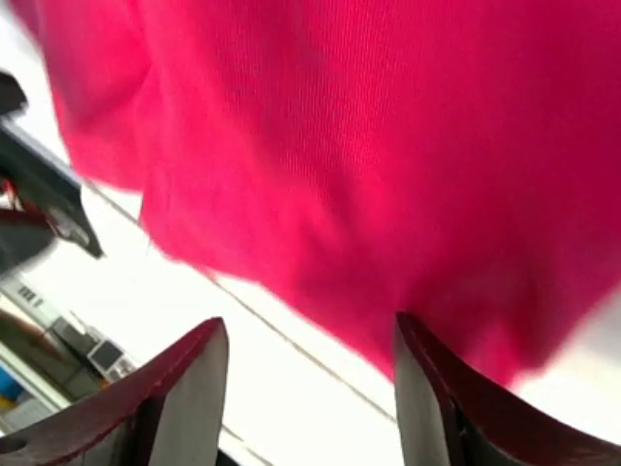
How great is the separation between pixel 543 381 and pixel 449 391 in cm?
7.8

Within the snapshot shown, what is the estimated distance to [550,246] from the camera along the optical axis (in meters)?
0.104

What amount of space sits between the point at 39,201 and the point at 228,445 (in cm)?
48.0

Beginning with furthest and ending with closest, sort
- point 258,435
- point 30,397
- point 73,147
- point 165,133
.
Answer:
point 30,397 > point 258,435 > point 73,147 > point 165,133

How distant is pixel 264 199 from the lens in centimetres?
14.0

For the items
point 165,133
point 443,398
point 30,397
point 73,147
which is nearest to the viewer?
point 443,398

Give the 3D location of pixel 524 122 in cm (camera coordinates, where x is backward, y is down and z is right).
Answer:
(-9.1, -1.7, 3.2)

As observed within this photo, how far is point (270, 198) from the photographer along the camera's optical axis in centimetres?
13.8

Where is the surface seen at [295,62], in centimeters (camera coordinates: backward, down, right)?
(-10.7, -2.9, -0.3)

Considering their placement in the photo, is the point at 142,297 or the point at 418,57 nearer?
the point at 418,57

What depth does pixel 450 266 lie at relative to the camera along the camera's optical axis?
12.2 centimetres

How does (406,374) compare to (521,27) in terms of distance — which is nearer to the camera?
(521,27)

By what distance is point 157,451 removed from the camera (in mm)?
87

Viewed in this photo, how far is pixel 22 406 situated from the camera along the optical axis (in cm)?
188.5

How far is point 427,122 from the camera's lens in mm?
102

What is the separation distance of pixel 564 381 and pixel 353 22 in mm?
107

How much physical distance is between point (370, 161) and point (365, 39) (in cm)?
2.5

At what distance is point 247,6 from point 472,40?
3.7cm

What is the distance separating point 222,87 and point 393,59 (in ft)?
0.116

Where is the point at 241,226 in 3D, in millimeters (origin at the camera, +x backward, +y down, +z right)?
(-157, -2, -18)

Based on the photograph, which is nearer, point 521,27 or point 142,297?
point 521,27

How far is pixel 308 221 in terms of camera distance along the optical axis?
13.5 cm

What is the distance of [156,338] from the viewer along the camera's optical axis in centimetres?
53.1
